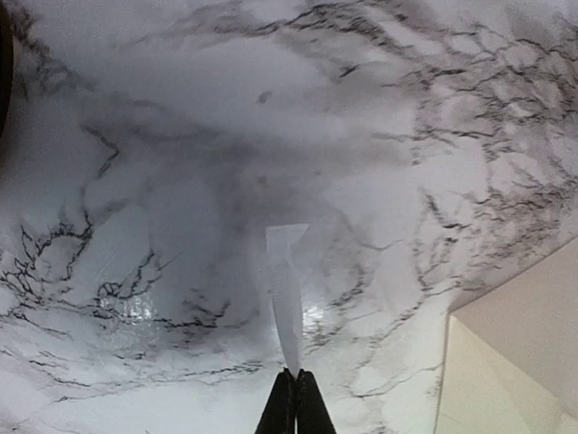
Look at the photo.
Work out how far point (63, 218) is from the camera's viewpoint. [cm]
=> About 8.8 centimetres.
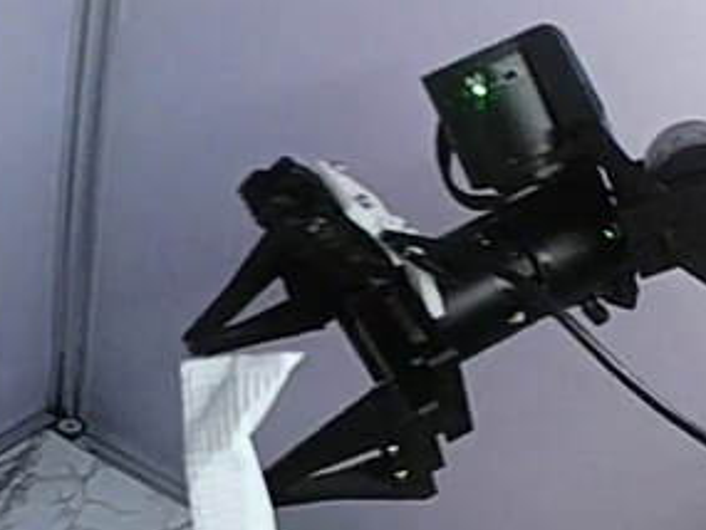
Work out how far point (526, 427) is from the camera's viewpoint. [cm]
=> About 71.6 centimetres.
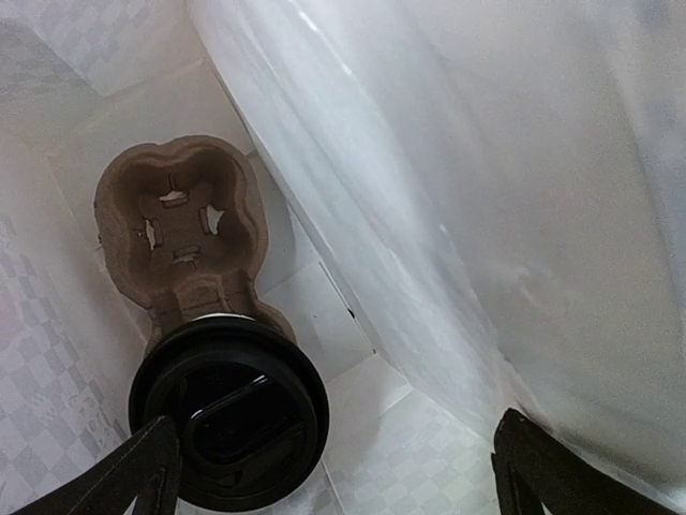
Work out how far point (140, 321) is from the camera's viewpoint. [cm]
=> About 24.5 centimetres.
